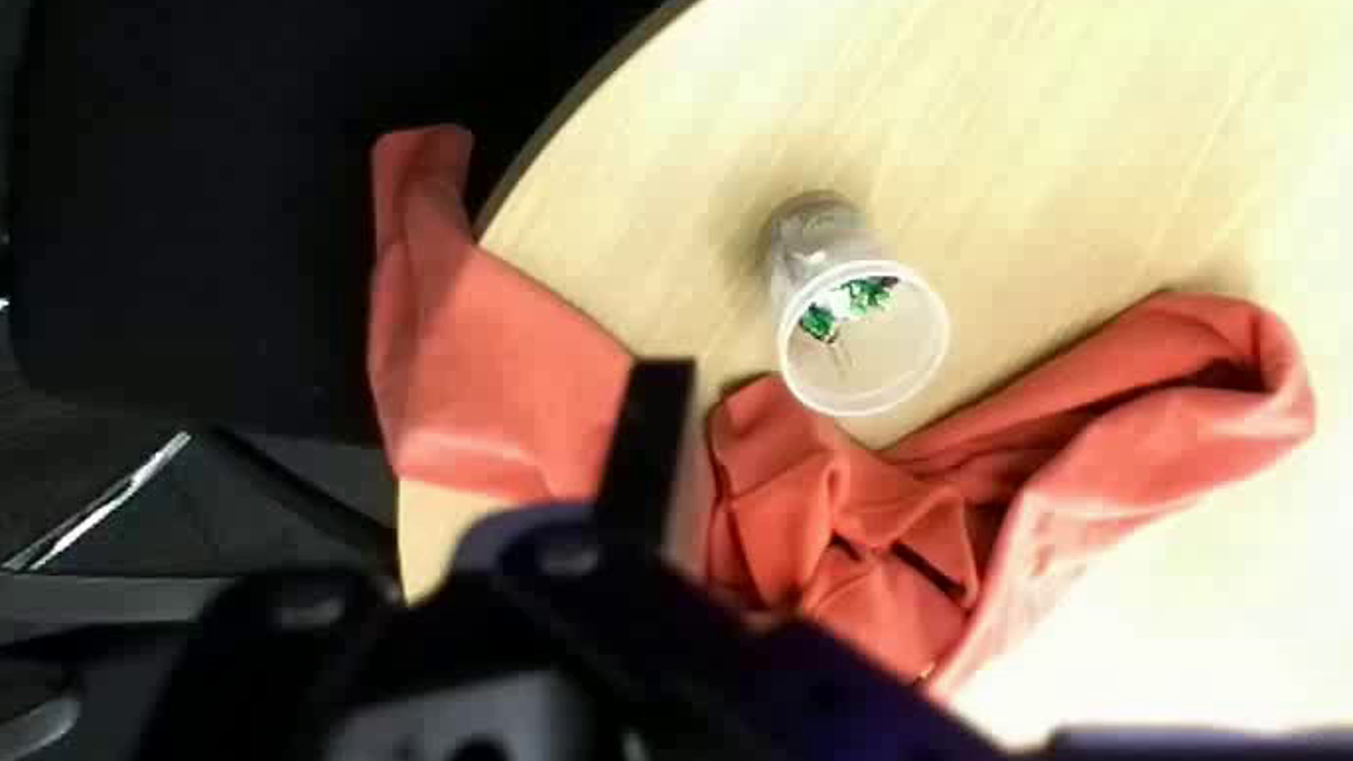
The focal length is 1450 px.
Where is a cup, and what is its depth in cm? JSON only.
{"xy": [858, 306], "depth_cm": 83.2}
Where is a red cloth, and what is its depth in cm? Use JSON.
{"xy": [922, 543], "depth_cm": 91.4}
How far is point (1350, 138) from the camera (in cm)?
92.4
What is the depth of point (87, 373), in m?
1.075
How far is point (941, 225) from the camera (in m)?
0.884
